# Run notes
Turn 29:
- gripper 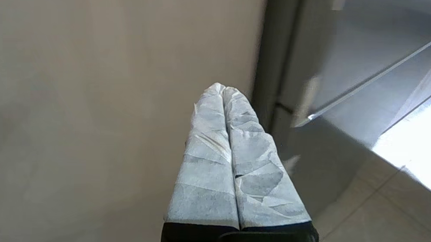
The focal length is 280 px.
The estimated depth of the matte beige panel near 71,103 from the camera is 30.6 cm.
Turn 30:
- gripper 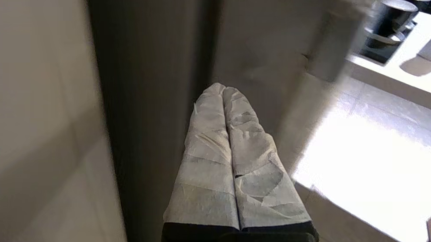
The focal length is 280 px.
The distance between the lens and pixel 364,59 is 76.1 cm.
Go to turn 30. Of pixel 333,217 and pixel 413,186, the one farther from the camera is pixel 413,186.
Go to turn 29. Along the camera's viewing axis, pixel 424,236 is 121.9 cm out.
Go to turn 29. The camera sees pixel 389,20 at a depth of 48.6 cm.
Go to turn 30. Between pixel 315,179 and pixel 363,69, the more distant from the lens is pixel 315,179.
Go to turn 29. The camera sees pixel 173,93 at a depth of 39.7 cm.
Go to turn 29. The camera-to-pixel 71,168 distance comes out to 36.4 cm.
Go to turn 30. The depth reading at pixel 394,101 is 206.7 cm.
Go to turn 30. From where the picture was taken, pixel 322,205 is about 138.8 cm away.
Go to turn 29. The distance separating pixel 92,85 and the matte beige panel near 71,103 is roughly 3.1 cm.
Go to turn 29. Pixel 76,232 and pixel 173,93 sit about 28.1 cm from each other.
